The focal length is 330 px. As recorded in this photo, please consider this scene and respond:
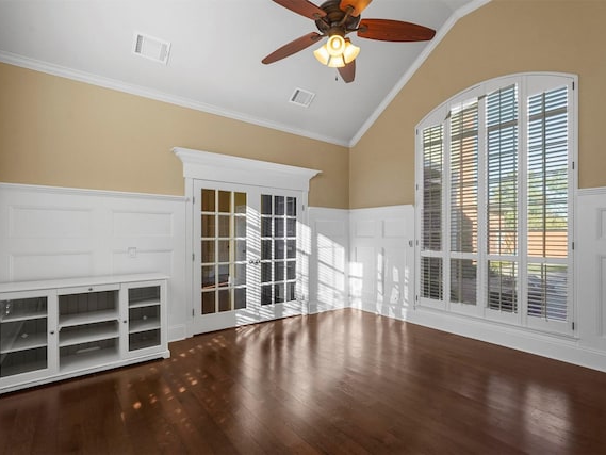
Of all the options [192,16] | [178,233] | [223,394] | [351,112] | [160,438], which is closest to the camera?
[160,438]

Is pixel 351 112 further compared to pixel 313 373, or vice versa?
pixel 351 112

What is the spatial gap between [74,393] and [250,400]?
4.63ft

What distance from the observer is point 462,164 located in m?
4.12

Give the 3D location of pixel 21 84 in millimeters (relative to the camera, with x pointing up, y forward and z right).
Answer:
(1338, 2985, -2637)

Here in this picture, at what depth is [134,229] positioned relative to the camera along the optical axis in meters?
3.53

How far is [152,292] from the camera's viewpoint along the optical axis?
332cm

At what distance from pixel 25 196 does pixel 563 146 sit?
5194mm

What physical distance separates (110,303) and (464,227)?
13.6ft

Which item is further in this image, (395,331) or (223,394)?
(395,331)

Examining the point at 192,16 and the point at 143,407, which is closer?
the point at 143,407

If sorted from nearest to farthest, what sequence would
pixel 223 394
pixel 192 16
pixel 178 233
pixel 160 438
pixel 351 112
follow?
pixel 160 438
pixel 223 394
pixel 192 16
pixel 178 233
pixel 351 112

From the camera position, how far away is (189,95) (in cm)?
387

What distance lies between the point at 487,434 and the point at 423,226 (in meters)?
2.80

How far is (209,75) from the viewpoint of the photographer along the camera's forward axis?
373 centimetres

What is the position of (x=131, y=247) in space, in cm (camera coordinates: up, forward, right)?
(-22, 350, -187)

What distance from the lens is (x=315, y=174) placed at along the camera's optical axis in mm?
5095

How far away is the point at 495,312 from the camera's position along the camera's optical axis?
3.81 m

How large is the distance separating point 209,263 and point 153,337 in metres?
1.08

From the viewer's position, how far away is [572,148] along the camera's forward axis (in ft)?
10.7

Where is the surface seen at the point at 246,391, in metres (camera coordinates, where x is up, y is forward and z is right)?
(-1.29, 2.56, -0.45)

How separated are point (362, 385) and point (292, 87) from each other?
3552 millimetres

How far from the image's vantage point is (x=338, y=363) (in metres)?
3.14
